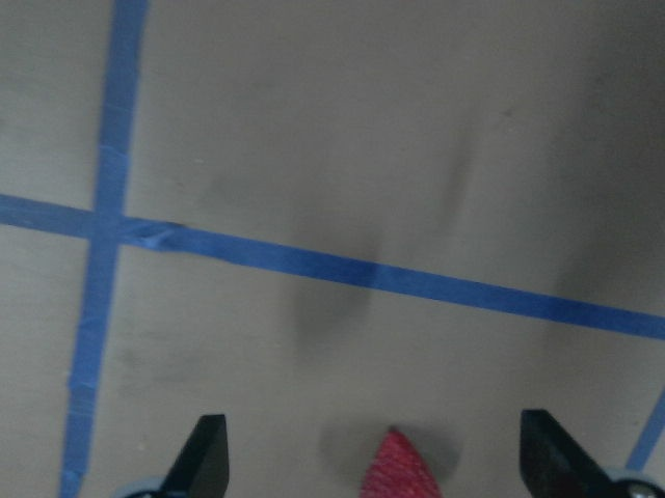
**Question:** Compute the depth of the point at column 486, row 218 in camera coordinates.
A) 6.9 inches B) 3.4 inches C) 1.7 inches D) 14.0 inches
**Answer:** A) 6.9 inches

**Question:** Please report the distance between the lens and the point at column 79, row 360.
A) 4.4 inches B) 6.9 inches
**Answer:** B) 6.9 inches

**Question:** How far is the point at column 431, row 234 from me, looking through this camera?
A) 6.9 inches B) 3.3 inches C) 14.3 inches
**Answer:** A) 6.9 inches

**Question:** Report the point-to-point distance between the point at column 546, row 219 and the point at column 272, row 405.
A) 4.9 inches B) 15.8 inches C) 8.8 inches
**Answer:** A) 4.9 inches

**Question:** What depth would a depth sensor at the camera report for the point at column 645, row 111?
A) 21.7 inches B) 12.0 inches C) 6.7 inches
**Answer:** C) 6.7 inches

**Question:** Depth reading at the point at column 272, row 405?
A) 3.8 inches B) 7.4 inches C) 1.9 inches
**Answer:** B) 7.4 inches

**Question:** From the camera, how far is the point at column 353, row 369?
A) 4.5 inches B) 7.4 inches
**Answer:** B) 7.4 inches

**Question:** Checking: how far is the point at column 546, row 219 from my camera right now?
A) 4.2 inches B) 7.0 inches
**Answer:** B) 7.0 inches

